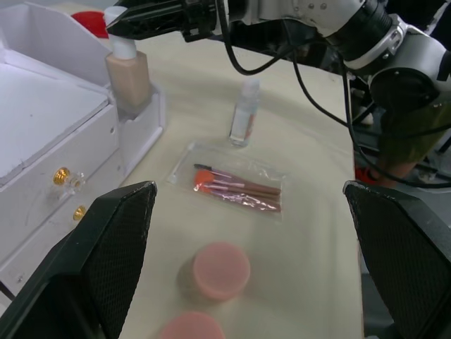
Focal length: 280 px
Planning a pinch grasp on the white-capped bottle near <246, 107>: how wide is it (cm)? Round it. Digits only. 3
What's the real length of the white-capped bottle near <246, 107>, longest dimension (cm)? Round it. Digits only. 10
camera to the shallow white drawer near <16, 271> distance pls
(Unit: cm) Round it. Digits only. 19
